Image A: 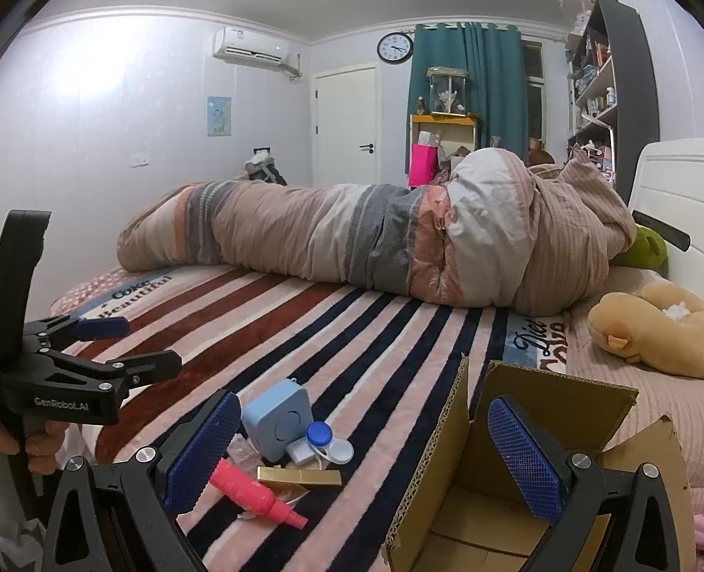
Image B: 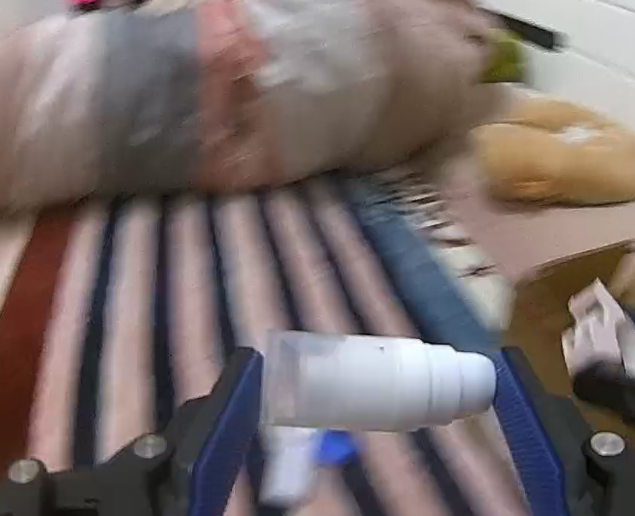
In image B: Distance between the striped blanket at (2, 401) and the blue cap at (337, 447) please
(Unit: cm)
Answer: 29.8 centimetres.
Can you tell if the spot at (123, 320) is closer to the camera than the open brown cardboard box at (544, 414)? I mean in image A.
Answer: Nope.
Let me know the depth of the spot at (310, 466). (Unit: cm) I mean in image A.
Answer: 28.6 centimetres.
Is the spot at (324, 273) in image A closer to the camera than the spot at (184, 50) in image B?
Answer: Nope.
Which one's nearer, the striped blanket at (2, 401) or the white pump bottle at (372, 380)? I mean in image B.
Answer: The white pump bottle.
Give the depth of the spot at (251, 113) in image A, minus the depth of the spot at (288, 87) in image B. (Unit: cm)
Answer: 198.4 centimetres.
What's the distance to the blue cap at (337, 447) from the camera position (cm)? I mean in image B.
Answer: 35.2 centimetres.
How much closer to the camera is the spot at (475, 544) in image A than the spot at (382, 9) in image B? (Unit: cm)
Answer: 38.8 centimetres.
